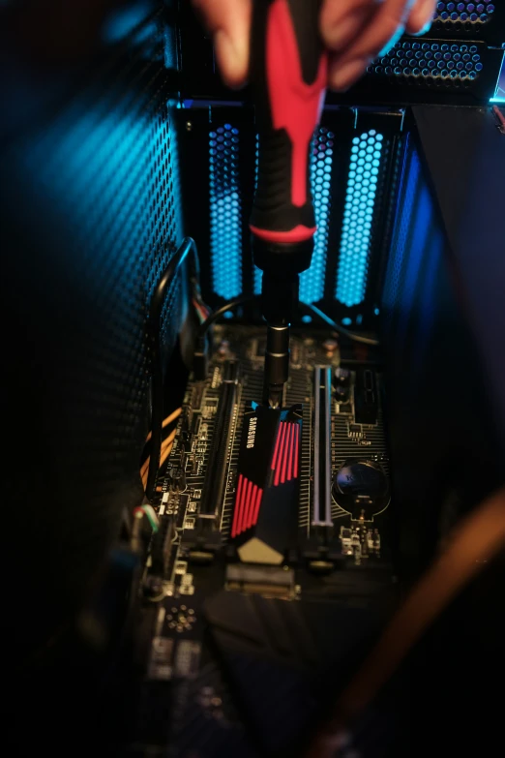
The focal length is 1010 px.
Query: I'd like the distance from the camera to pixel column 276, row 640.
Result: 316 millimeters
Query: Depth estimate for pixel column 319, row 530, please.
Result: 364 millimeters
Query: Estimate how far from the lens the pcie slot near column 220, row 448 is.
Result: 393 millimeters
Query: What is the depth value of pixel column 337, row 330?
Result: 465 millimeters
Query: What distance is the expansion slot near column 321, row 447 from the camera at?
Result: 392 millimeters
